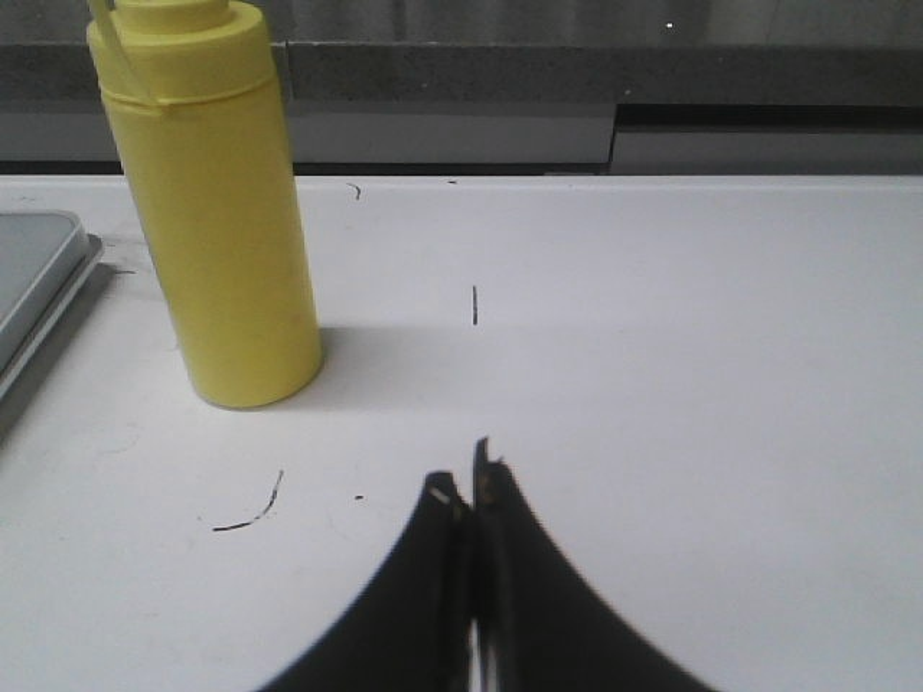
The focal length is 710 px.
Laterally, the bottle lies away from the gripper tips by 0.095m left.
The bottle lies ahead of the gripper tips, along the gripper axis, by 0.167m.
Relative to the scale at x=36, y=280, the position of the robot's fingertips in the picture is lower.
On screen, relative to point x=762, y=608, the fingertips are higher.
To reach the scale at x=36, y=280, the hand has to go left.
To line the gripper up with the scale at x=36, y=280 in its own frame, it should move 0.208m left and 0.029m down.
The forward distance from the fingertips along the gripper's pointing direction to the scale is 0.234m.
